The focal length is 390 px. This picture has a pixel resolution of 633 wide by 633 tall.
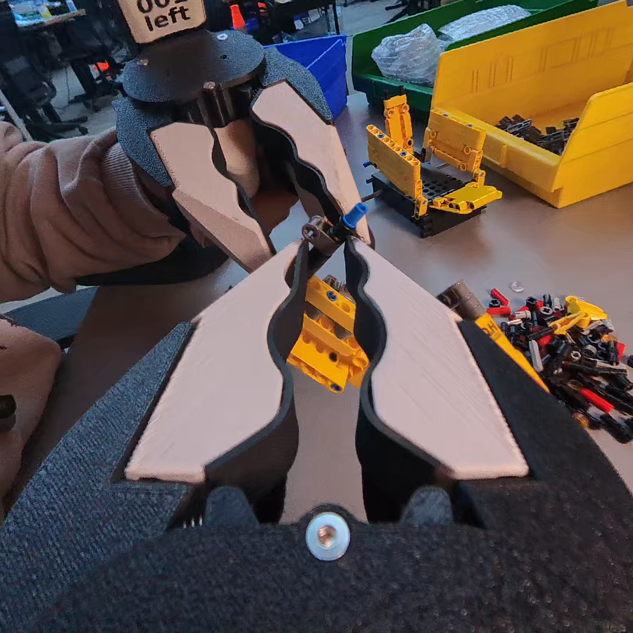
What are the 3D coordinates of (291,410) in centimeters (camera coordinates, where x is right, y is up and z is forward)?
(-0.5, -1.8, 8.2)

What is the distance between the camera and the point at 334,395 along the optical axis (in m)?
0.258

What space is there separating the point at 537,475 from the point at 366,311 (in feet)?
0.172

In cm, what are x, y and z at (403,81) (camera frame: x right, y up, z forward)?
(12.5, 33.6, 52.4)

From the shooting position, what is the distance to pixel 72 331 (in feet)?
1.233

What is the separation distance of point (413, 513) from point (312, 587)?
1.8cm

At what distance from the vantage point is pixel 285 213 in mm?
241

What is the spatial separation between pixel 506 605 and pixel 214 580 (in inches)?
1.35

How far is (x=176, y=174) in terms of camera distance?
0.163 metres

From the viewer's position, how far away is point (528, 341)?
0.245 meters

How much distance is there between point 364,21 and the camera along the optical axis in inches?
174.71

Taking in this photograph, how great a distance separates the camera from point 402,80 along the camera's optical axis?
1.731 ft

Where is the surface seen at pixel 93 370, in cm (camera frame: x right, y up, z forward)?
(-17.4, -3.9, 32.2)

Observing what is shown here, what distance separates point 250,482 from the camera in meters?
0.072

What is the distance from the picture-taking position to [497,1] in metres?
0.606

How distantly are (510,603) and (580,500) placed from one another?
2.2 centimetres

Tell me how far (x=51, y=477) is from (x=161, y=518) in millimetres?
21
